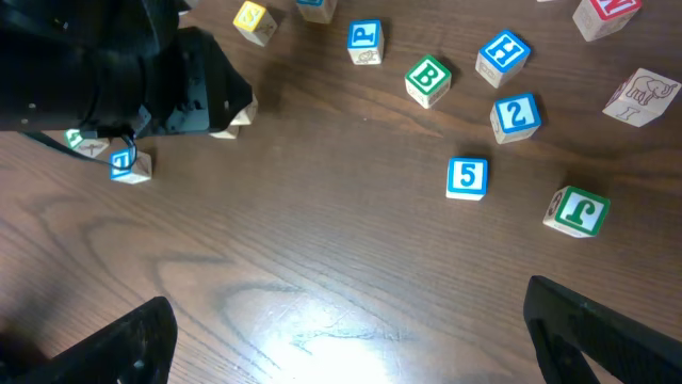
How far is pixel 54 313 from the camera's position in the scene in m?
0.411

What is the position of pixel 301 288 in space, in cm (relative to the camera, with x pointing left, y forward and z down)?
(3.5, 33.3, 9.5)

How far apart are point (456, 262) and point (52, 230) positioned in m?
0.484

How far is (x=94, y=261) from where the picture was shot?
1.340 ft

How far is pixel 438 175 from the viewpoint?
0.316 m

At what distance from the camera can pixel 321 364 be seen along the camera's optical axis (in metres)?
0.316

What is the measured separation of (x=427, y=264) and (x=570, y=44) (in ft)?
0.766

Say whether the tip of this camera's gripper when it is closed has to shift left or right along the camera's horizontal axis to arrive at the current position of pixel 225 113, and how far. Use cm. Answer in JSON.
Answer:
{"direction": "left", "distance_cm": 7.6}

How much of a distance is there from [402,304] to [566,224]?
145mm

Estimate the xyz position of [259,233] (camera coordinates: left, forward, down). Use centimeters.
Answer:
(8.0, 35.6, 4.5)

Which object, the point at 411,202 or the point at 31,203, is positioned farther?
the point at 31,203

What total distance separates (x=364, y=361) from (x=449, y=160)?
19.0cm

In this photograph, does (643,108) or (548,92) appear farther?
(548,92)

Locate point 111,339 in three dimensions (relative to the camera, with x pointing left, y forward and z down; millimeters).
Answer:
(47, 71, 31)

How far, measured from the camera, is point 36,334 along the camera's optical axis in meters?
0.413

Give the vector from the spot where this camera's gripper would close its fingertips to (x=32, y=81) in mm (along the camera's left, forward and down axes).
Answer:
(131, 53, -81)

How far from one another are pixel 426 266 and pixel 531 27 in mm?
240

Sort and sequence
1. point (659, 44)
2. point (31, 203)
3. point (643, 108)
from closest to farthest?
point (643, 108), point (659, 44), point (31, 203)

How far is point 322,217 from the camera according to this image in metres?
0.340

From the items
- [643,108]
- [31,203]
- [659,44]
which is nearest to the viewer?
[643,108]

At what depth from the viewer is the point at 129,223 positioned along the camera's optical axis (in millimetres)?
403

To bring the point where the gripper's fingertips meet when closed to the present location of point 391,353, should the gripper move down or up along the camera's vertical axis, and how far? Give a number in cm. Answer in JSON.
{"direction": "down", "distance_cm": 10.8}

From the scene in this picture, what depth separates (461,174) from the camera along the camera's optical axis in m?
0.282

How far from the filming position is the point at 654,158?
274mm

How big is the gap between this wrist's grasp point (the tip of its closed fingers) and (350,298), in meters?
0.234

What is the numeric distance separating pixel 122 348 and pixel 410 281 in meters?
0.263

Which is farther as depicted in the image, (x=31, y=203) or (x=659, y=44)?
(x=31, y=203)
